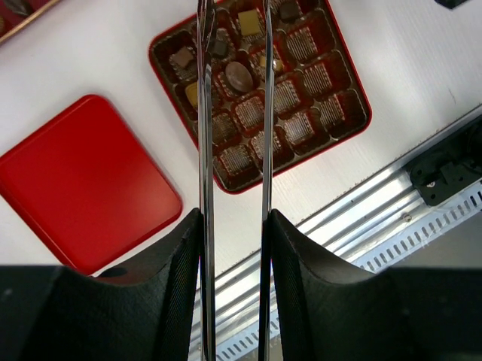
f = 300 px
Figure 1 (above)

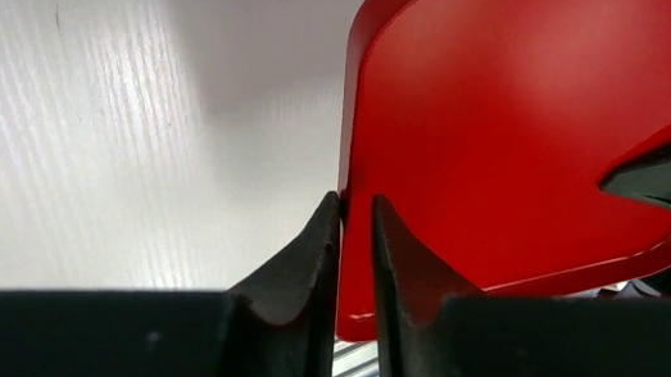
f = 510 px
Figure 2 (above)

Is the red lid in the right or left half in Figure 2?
Right.
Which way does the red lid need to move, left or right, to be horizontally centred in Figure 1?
Right.
